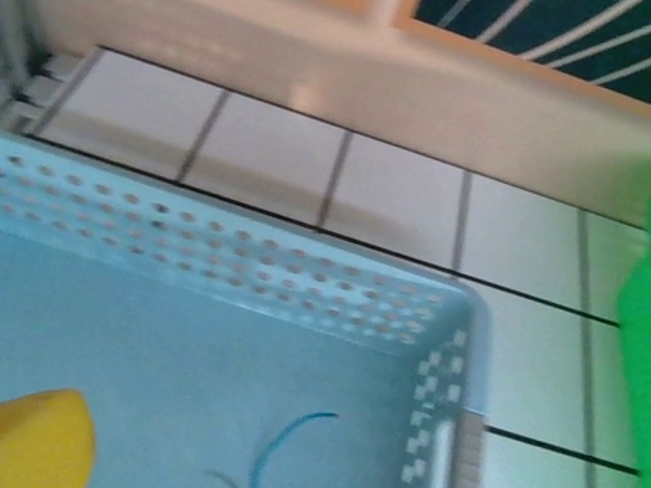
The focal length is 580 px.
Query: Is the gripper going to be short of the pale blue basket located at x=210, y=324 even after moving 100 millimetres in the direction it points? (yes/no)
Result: Yes.
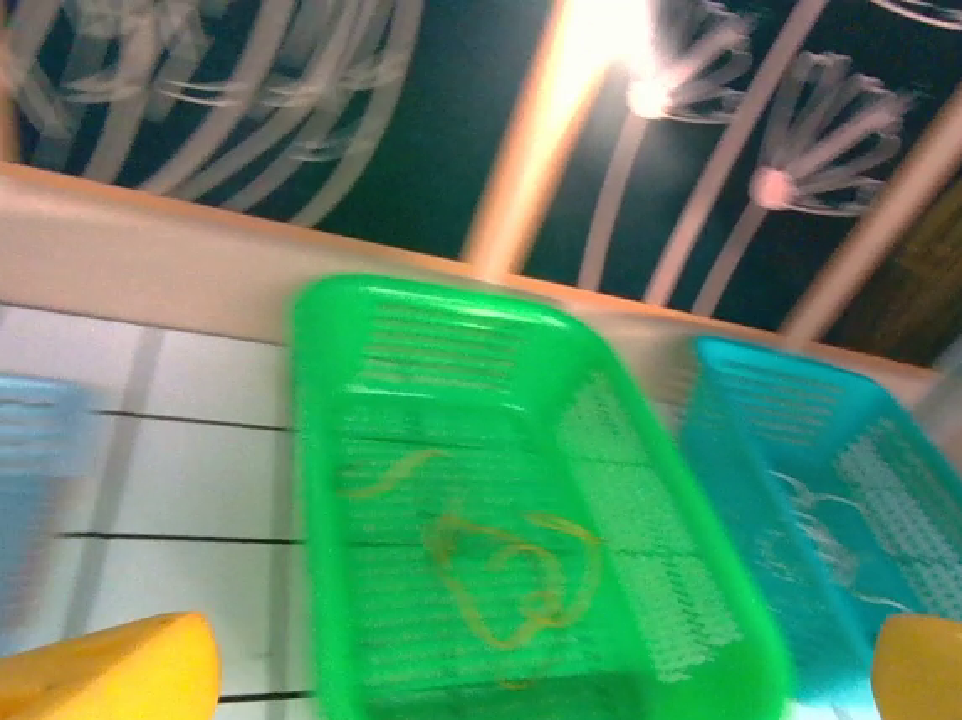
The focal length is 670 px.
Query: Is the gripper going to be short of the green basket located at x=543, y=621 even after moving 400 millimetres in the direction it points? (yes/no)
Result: No.
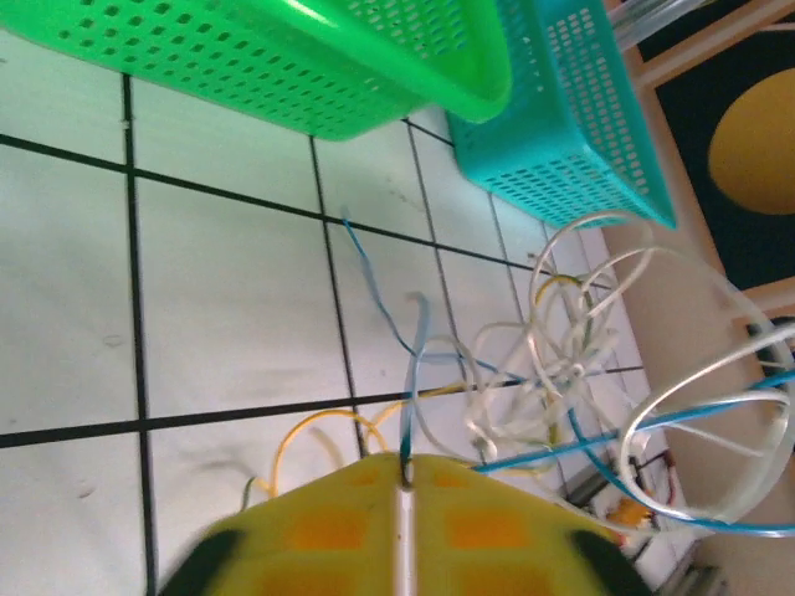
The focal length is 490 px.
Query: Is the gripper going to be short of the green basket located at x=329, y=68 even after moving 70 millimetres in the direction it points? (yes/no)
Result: Yes.
